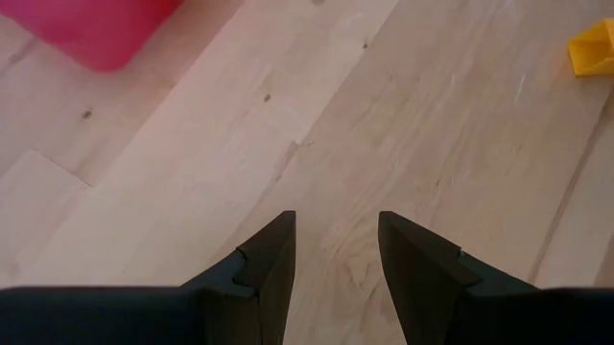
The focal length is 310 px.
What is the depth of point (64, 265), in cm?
19.0
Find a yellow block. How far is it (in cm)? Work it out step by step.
Location: (591, 46)
Endpoints: (591, 27), (591, 75)
Size in the image = 75 - 27 = 48 px
Actual size: about 3.6 cm
Distance from the camera = focal length * actual size / size in the image = 310 * 3.6 / 48 = 23.2 cm
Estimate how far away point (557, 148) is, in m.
0.24
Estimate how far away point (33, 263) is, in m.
0.19
